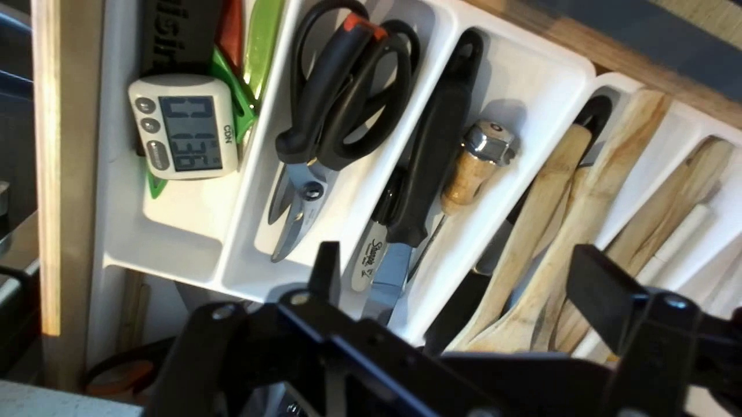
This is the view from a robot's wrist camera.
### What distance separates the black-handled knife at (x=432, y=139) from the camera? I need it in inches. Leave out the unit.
11.9

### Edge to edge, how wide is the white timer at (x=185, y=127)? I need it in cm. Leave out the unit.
6.3

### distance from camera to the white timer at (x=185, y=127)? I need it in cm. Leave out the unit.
29.8

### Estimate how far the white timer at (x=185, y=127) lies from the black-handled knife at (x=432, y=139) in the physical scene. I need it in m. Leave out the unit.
0.174

